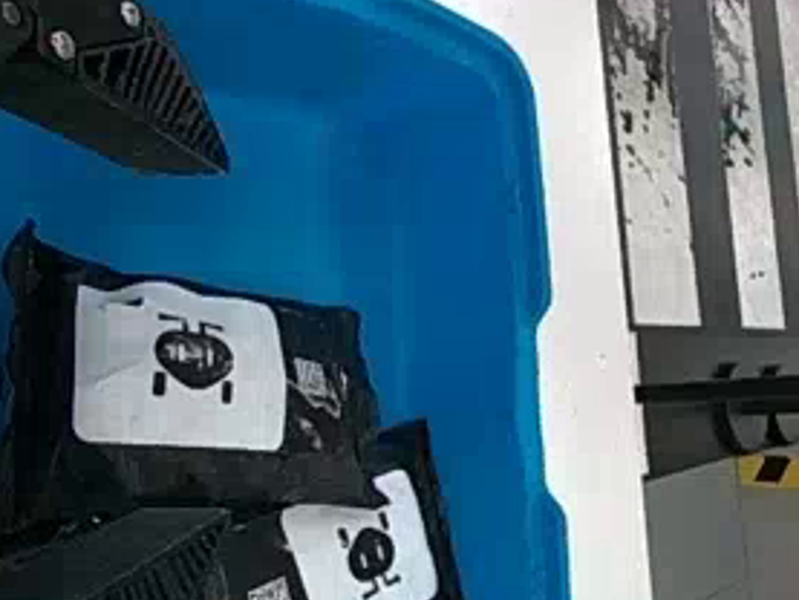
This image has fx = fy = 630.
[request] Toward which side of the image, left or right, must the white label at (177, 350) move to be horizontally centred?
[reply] right
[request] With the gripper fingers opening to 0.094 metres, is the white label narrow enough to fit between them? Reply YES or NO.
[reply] YES
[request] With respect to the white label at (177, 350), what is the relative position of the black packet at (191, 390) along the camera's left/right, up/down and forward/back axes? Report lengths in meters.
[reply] right 0.004 metres / down 0.012 metres / forward 0.001 metres
